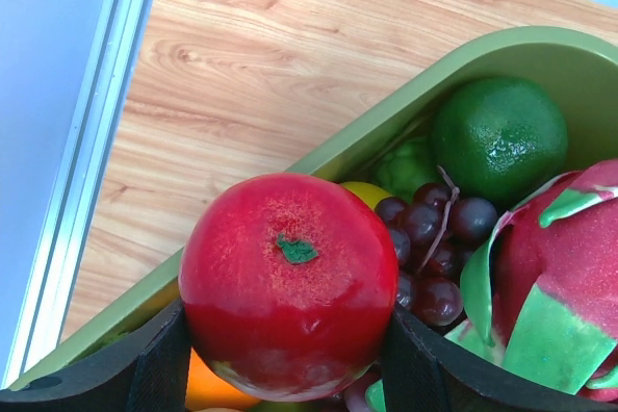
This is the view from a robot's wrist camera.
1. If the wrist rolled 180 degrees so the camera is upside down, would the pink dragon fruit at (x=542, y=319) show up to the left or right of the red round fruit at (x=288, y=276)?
left
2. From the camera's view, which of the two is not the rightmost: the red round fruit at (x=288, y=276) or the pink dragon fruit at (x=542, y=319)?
the red round fruit
